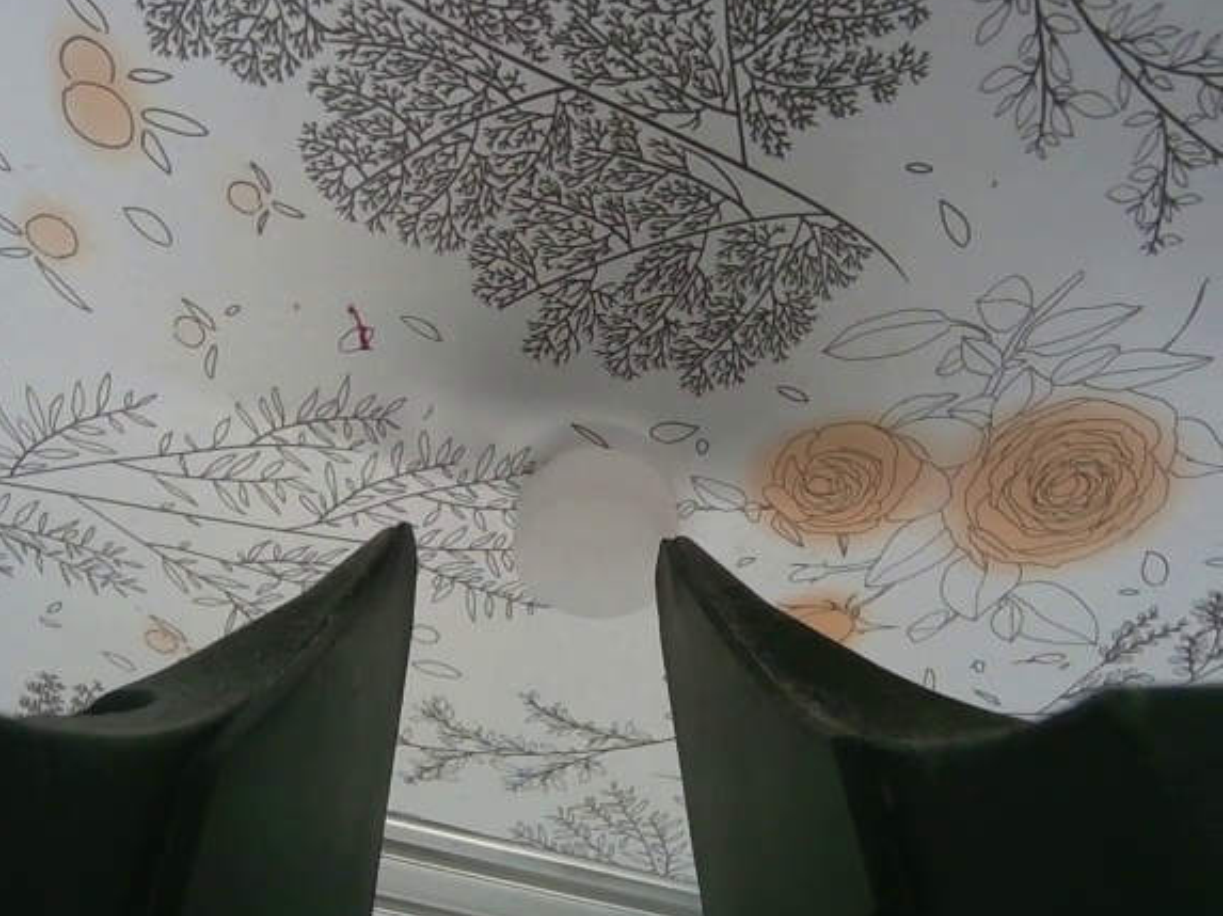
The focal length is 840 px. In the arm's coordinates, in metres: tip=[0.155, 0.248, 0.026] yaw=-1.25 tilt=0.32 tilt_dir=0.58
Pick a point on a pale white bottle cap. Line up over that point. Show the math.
Pale white bottle cap: at (594, 509)
Where the gripper would land: (541, 503)
Offset right in the image ~ 0.010 m
Offset up in the image ~ 0.000 m
Image right, in the arm's axes = (cos(yaw), sin(yaw)) = (cos(-1.25), sin(-1.25)) = (0.315, -0.949)
Image up, in the arm's axes = (-sin(yaw), cos(yaw)) = (0.949, 0.315)
Move = offset right * image right + offset up * image up = 0.010 * (0.315, -0.949) + 0.000 * (0.949, 0.315) = (0.003, -0.009) m
New position = tip + move = (0.155, 0.248) + (0.003, -0.009) = (0.158, 0.239) m
Distance to move = sqrt(0.003**2 + (-0.009)**2) = 0.009 m
Lined up already (within 0.02 m)? 0.009 < 0.02, so yes
